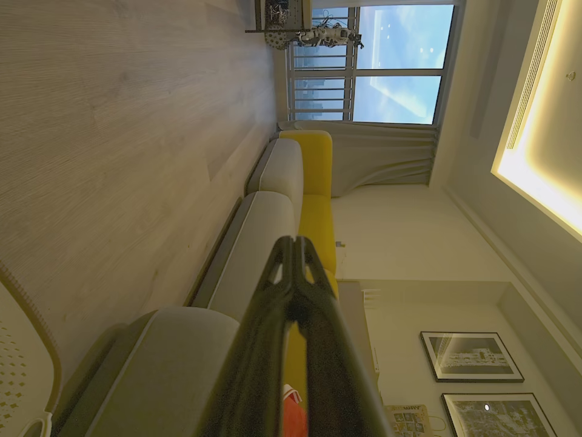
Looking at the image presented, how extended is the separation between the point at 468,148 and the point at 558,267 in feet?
6.493

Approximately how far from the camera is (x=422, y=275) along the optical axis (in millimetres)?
2600

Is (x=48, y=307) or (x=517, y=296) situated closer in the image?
(x=48, y=307)

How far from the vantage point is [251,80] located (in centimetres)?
225.3

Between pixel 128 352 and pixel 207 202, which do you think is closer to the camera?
pixel 128 352

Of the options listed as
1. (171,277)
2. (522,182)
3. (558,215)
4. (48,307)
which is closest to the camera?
(48,307)

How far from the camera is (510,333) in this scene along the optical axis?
237.1 cm

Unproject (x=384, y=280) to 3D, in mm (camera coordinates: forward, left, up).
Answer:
(2561, -805, -538)

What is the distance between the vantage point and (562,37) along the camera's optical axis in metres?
2.451

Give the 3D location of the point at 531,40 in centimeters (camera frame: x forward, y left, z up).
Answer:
(259.7, -230.2, 170.3)

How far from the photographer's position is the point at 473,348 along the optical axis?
227.6 centimetres

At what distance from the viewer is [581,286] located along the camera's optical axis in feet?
6.900

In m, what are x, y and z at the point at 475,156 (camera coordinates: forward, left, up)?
(3.607, -2.328, 0.780)

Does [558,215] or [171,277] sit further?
[558,215]

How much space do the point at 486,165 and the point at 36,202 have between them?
4026 millimetres

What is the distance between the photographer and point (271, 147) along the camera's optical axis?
8.928ft

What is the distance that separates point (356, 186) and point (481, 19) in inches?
94.63

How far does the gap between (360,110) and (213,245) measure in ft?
10.562

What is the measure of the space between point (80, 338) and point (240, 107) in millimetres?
1668

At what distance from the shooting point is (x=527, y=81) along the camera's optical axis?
8.965 feet

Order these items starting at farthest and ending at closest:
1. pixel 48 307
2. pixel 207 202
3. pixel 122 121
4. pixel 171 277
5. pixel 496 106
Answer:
1. pixel 496 106
2. pixel 207 202
3. pixel 171 277
4. pixel 122 121
5. pixel 48 307

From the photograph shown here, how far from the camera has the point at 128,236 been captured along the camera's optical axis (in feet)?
2.660

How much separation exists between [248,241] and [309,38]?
8.196 feet
